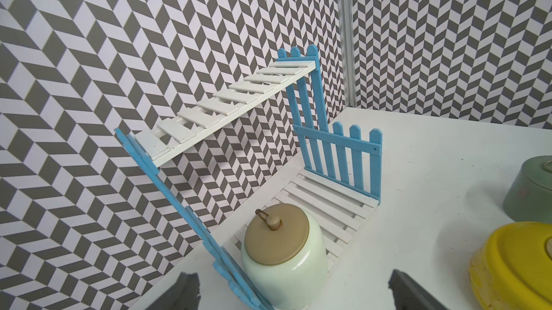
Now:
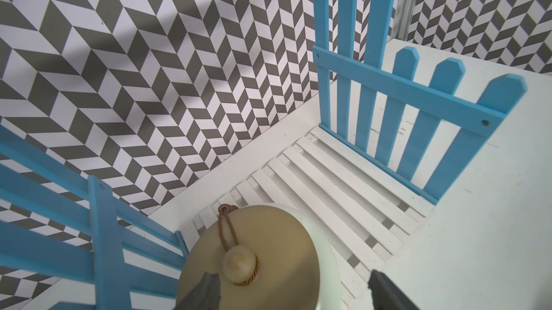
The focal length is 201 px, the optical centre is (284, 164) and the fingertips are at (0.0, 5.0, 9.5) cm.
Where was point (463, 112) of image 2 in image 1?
[366, 146]
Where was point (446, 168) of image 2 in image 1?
[373, 177]
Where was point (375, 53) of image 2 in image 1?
[323, 125]
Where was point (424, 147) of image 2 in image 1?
[361, 168]
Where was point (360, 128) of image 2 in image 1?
[328, 165]
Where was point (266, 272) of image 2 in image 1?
[282, 225]
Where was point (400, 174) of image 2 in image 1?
[357, 187]
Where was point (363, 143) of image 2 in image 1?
[332, 173]
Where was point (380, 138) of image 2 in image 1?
[339, 168]
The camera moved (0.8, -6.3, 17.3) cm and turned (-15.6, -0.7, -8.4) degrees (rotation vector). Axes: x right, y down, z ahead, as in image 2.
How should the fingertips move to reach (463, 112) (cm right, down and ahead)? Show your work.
Match in image 1: (366, 146)
Lens distortion: small
Corrected for the turn = (366, 146) rotated by (15.6, 0.7, 8.4) degrees = (380, 102)
Parallax in x = 380 - 463 = -83 px
Pixels from centre = 380 - 284 = 96 px
Depth = (focal length * move right - pixels from centre * move ahead) / parallax = (201 * 0.8 - 96 * 17.3) / (-83) = (160.8 - 1660.8) / (-83) = -1500 / (-83) = 18.1 cm
Right of the camera ≈ 16.1 cm
Down from the camera ≈ -4.5 cm
From the fingertips = (right, down, depth) - fingertips = (16.1, -4.5, 18.1) - (0.0, 5.0, 9.5) = (16.1, -9.5, 8.6) cm
Between the fingers? no
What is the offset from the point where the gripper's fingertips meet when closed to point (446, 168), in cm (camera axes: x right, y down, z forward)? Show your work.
Match in image 1: (373, 177)
Lens distortion: small
Corrected for the turn = (373, 177) rotated by (15.6, 0.7, 8.4) degrees = (378, 135)
Parallax in x = 378 - 446 = -68 px
Pixels from centre = 378 - 284 = 94 px
Depth = (focal length * move right - pixels from centre * move ahead) / parallax = (201 * 0.8 - 94 * 17.3) / (-68) = (160.8 - 1626.2) / (-68) = -1465.4 / (-68) = 21.6 cm
Right of the camera = (x - centre x) * depth / focal length = (446 - 284) * 21.6 / 201 = 17.4 cm
Down from the camera = (y - centre y) * depth / focal length = (168 - 164) * 21.6 / 201 = 0.4 cm
From the fingertips = (right, down, depth) - fingertips = (17.4, 0.4, 21.6) - (0.0, 5.0, 9.5) = (17.4, -4.6, 12.1) cm
Between the fingers? no
